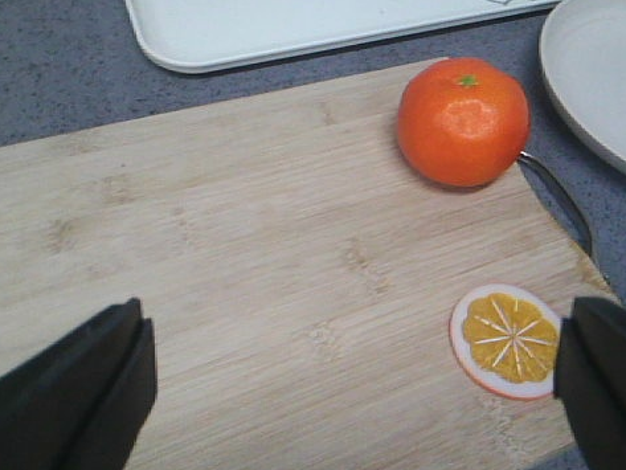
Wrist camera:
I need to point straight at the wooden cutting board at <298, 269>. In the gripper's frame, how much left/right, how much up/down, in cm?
It's 2.6 cm to the left and 7.5 cm down.

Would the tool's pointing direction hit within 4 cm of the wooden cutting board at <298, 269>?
No

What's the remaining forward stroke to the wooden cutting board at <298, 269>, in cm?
19.0 cm more.

